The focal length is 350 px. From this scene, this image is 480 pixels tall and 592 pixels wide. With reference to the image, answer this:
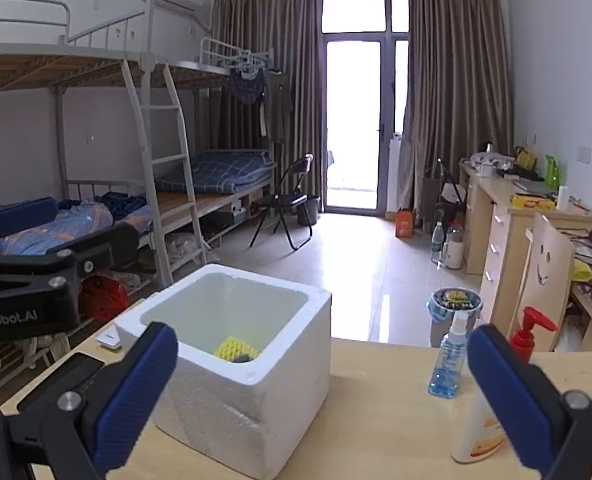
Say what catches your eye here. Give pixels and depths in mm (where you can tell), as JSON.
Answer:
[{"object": "bin", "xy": [454, 303]}, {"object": "dark phone", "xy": [61, 379], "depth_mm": 412}, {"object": "red-pump lotion bottle", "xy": [487, 419]}, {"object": "smiley-face chair", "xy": [548, 276], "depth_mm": 793}, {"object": "blue spray bottle", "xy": [449, 362], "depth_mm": 397}]

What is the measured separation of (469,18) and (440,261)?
2471 millimetres

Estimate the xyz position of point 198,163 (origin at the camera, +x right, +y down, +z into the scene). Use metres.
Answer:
(-1.016, -0.779, 3.468)

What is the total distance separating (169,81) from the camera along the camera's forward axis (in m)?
1.873

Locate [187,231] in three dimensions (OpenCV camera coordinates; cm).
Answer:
(-87.4, -6.4, 274.7)

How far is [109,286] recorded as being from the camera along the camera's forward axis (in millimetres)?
1772

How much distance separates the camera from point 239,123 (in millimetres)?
3835

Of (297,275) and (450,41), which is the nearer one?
(297,275)

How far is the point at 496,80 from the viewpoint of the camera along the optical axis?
2.785m

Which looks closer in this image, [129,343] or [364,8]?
[129,343]

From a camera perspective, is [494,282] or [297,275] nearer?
[494,282]

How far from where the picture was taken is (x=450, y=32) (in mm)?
2814

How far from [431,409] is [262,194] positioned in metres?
3.383

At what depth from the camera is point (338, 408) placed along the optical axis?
41.7cm

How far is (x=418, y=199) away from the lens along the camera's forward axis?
3271 millimetres

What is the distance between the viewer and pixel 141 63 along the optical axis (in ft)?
5.382

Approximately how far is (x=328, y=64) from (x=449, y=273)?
2.546 metres

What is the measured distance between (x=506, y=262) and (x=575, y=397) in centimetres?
166.0
